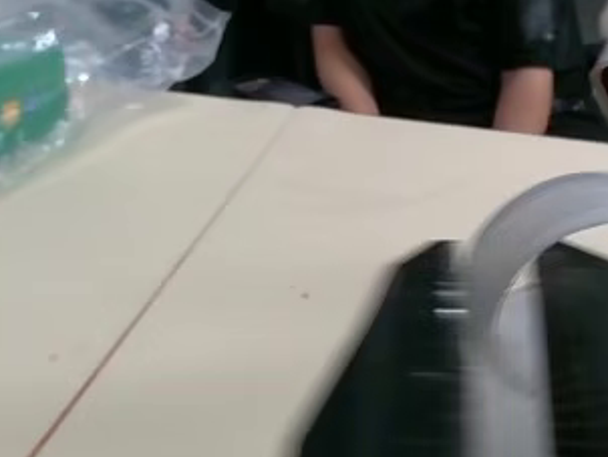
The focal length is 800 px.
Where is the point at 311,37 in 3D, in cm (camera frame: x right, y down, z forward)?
(1.2, -27.7, 115.8)

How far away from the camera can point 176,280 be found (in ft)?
1.563

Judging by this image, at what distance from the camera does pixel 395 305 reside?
8.0cm

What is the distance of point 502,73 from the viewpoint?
105.7 cm

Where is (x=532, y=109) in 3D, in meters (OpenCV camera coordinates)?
(0.307, -0.159, 1.034)

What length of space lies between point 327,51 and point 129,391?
81.9 cm

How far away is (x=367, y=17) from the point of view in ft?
3.569

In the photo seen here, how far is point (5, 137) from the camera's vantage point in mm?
577

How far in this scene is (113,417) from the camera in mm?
383

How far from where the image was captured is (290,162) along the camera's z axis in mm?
614

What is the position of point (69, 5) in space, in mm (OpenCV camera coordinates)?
(-179, -173, 639)

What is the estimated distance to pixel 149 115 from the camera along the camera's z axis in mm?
679

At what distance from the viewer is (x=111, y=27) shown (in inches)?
25.56
